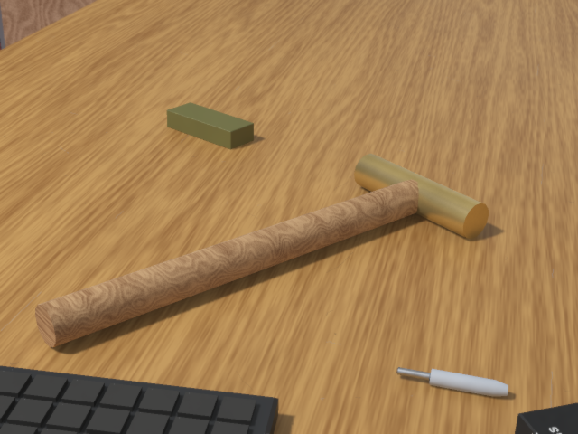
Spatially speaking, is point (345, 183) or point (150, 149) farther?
point (150, 149)

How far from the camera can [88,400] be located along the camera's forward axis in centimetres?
43.1

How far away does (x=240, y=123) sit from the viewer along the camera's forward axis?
0.777m

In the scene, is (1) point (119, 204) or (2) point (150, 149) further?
(2) point (150, 149)

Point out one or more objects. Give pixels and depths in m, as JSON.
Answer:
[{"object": "block", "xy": [210, 125], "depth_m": 0.772}]

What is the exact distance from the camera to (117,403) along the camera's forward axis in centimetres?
42.9

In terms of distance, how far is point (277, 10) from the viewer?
1219 mm

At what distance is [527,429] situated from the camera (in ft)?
1.339

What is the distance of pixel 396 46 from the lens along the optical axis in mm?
1073

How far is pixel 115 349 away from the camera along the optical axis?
498 mm

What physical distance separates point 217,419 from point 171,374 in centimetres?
6.4

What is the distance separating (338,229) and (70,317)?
19.4 cm

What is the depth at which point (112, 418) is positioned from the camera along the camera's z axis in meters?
0.420

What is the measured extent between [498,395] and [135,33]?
2.498 feet

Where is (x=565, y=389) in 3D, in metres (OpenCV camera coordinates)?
(0.147, 0.091, 0.478)

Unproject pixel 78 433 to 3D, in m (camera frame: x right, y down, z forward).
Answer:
(-0.097, 0.099, 0.414)

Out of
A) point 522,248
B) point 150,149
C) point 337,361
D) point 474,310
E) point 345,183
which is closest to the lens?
point 337,361

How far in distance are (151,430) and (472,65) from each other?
70.9 cm
